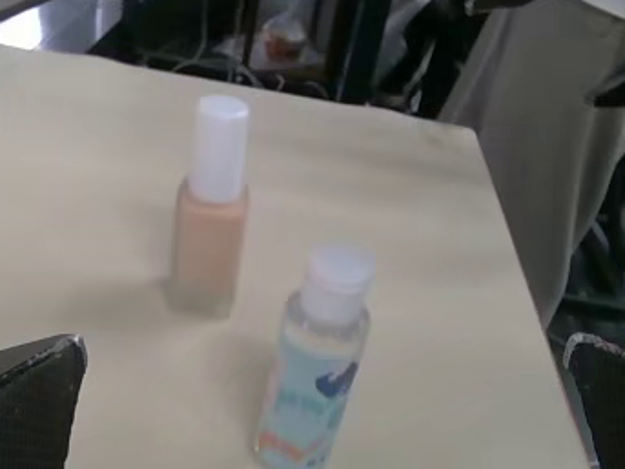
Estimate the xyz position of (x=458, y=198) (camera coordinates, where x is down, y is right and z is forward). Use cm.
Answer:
(-2.7, 10.9, 55.8)

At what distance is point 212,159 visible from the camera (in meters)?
0.331

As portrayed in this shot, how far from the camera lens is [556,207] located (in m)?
0.982

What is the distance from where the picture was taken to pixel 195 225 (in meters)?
0.340

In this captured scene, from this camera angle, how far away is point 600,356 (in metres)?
0.097

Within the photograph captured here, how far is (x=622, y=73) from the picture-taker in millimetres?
284

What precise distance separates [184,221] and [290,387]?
0.112 meters

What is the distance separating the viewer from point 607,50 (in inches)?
35.47

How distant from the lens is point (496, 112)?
97.4 cm

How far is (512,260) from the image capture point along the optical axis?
0.492 metres

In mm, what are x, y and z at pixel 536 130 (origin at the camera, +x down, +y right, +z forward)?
(-133, 287, 962)

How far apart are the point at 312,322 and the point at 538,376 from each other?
0.606ft

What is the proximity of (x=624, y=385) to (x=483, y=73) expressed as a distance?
0.943 m

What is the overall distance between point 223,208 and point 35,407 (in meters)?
0.261

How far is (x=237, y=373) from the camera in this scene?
34.5cm

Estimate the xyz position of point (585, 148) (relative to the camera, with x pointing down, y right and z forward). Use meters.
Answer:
(-0.107, 0.345, 0.948)
